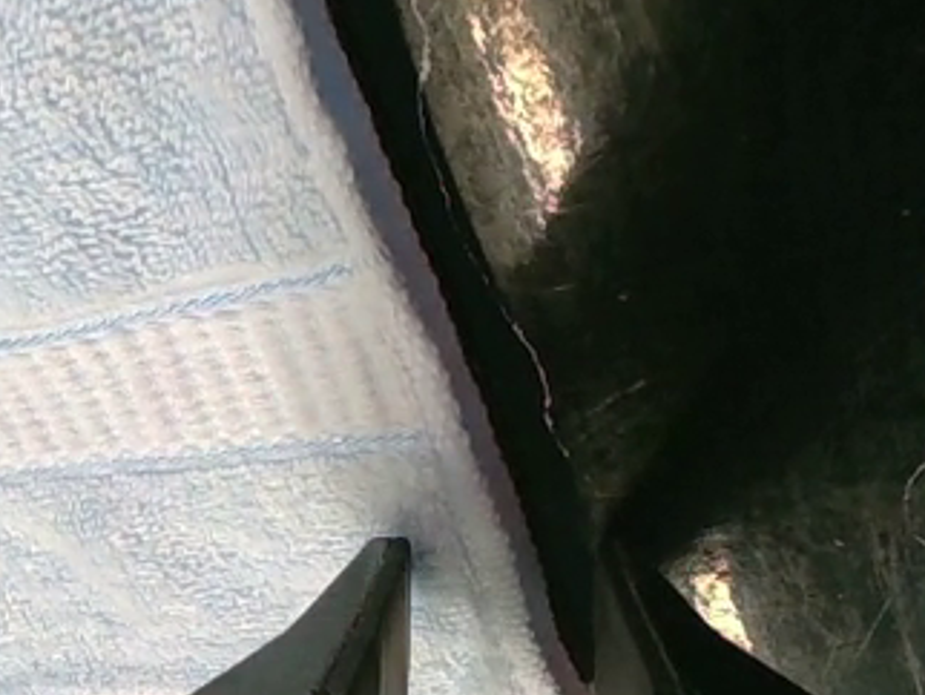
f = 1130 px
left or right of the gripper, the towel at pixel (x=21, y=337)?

Left.

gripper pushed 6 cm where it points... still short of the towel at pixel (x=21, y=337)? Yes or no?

No.

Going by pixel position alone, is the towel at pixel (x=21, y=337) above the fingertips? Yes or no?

Yes.

